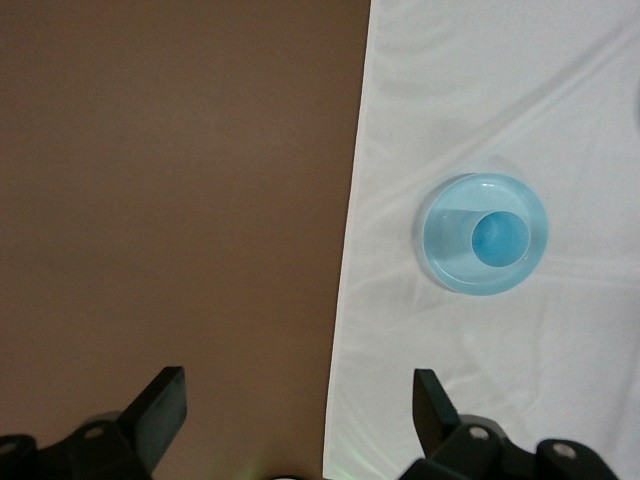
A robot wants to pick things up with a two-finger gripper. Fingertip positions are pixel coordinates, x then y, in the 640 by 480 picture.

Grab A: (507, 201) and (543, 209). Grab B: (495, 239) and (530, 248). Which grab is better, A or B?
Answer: B

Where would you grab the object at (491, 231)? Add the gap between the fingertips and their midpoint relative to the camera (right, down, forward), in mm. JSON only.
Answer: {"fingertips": [[500, 269], [511, 206]], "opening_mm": 89, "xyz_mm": [254, -9, 536]}

